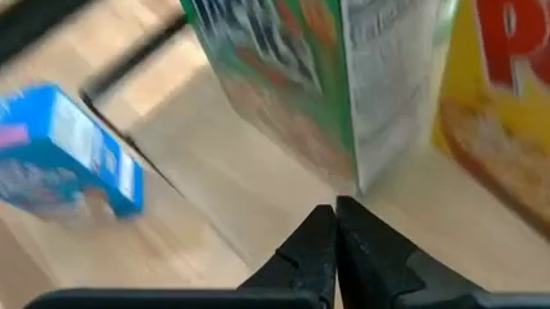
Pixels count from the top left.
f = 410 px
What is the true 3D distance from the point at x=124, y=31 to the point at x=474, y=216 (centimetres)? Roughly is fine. 43 cm
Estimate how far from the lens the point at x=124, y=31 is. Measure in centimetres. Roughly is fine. 47 cm
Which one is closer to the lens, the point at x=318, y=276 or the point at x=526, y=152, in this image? the point at x=318, y=276
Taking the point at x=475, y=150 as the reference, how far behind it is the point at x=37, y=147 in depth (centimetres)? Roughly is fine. 12 cm
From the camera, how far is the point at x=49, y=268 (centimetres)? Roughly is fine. 34 cm
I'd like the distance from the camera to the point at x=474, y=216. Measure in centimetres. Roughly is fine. 14 cm
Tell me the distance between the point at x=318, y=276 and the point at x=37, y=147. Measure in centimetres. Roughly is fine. 24 cm
